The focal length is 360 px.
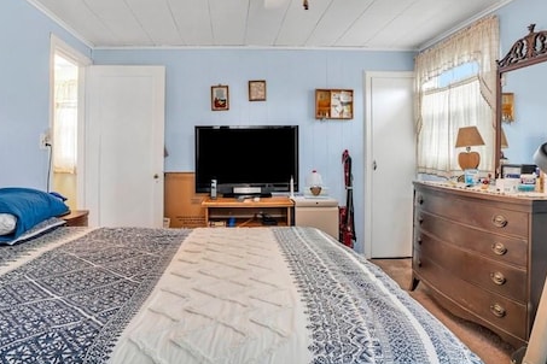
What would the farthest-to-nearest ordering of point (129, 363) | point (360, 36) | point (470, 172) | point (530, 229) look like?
point (360, 36) > point (470, 172) > point (530, 229) > point (129, 363)

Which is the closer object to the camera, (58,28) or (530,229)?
(530,229)

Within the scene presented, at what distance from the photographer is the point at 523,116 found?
2.67 metres

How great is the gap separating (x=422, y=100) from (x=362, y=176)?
3.21 feet

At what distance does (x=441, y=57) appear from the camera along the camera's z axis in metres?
3.52

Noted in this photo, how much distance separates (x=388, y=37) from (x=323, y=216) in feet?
6.15

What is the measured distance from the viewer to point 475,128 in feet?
9.81

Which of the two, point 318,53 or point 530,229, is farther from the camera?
point 318,53

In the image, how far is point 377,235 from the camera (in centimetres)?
409

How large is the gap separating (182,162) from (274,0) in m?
2.10

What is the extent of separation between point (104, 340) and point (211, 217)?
2.82 meters

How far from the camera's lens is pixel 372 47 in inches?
155

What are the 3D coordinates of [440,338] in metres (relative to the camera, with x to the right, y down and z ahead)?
(0.39, 0.36, 0.90)

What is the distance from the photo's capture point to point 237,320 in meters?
0.90

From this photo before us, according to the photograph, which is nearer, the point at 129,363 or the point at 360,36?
the point at 129,363

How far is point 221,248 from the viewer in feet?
5.40

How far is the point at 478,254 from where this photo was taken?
7.81 ft

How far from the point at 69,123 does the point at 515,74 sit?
4.30 metres

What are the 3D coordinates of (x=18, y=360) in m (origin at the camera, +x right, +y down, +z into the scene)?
(-0.53, 0.38, 0.72)

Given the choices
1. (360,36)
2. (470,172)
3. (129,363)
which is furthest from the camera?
(360,36)

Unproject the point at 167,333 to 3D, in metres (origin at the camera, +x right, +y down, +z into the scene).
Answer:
(-0.25, 0.35, 0.83)

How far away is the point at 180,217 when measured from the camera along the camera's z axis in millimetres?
3821

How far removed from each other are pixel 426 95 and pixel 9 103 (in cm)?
369
